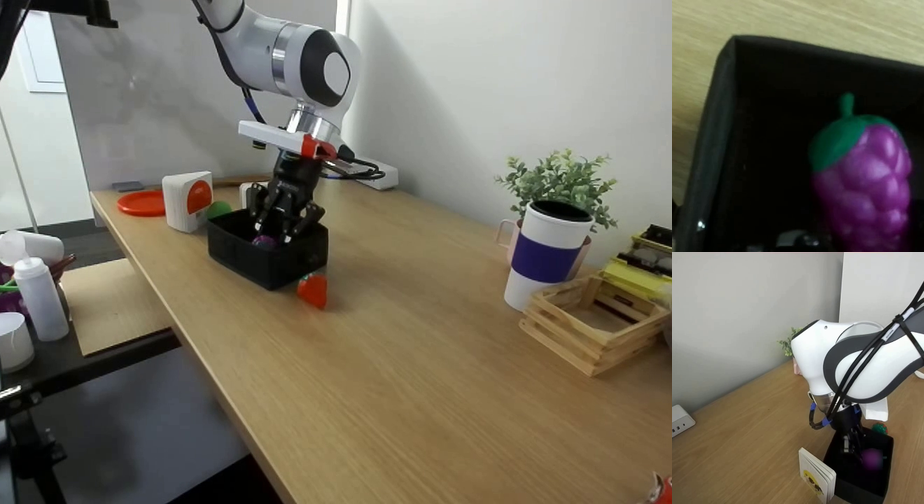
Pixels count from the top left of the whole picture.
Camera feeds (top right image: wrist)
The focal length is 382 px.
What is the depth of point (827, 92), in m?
0.168
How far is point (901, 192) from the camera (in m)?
0.149
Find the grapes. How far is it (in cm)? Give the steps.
Location: (866, 182)
Edges: (815, 192), (910, 195)
Apparent span = sqrt((910 - 815)^2 + (195 - 192)^2) = 95 px
True span: about 3.8 cm
Distance = focal length * true span / apparent span = 382 * 3.8 / 95 = 15.3 cm
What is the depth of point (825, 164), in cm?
15.2
